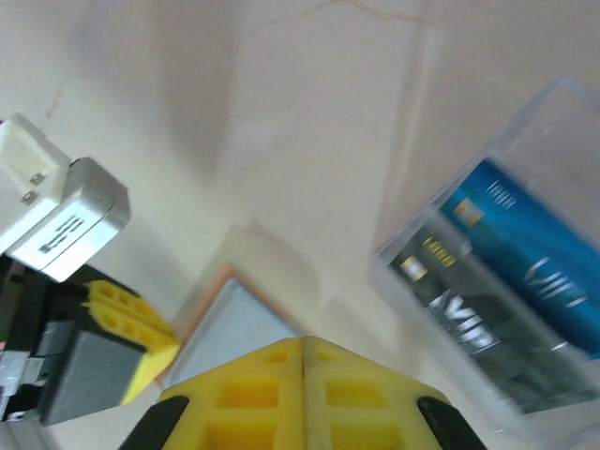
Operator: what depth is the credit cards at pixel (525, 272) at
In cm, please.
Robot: Maybe 15.3 cm.
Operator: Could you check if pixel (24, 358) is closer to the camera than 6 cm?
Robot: No
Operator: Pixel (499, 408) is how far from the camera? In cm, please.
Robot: Approximately 18.3 cm.
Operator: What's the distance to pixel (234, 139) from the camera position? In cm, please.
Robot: It's about 26.5 cm away.
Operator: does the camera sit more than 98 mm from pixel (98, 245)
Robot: Yes
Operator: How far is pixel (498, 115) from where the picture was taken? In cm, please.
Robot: That's 19.8 cm.
